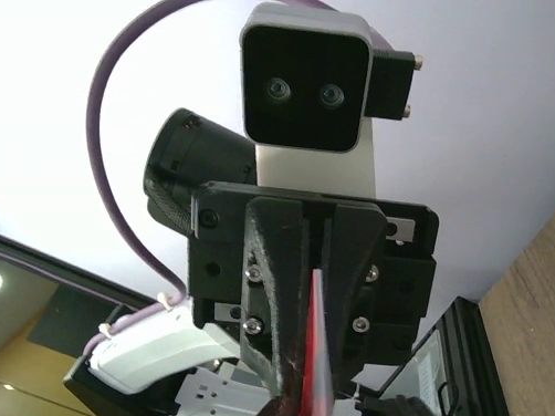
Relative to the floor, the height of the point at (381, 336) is 255mm.
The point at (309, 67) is 325mm above the floor.
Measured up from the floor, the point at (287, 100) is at 328mm.
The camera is 312mm above the floor.
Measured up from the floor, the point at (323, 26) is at 326mm.
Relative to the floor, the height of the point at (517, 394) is 0mm.
